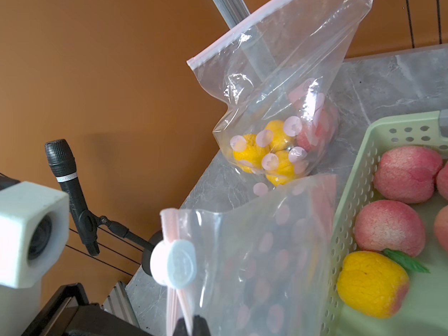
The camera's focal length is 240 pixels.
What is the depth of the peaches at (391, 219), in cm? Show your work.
Real size ~ 5.0 cm
Edge pixels: (387, 248), (394, 200)
Apparent size = sqrt((394 - 387)**2 + (248 - 200)**2) = 49 px
Depth = focal length * real size / apparent size = 240 * 5.0 / 49 = 24.5 cm
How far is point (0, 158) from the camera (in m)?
0.474
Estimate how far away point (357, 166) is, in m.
0.296
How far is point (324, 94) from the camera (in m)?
0.313
